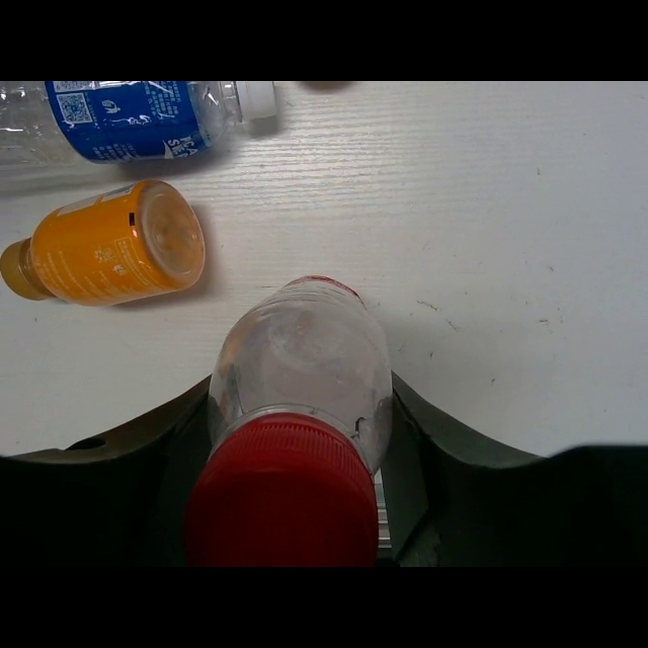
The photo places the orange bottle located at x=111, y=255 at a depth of 208 mm.
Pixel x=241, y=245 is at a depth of 275 mm.
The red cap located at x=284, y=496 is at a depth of 77 mm.
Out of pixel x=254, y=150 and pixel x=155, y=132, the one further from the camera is pixel x=254, y=150.
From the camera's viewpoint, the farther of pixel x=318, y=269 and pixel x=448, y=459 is pixel x=318, y=269.
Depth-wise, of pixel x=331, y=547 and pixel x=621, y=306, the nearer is pixel x=331, y=547.
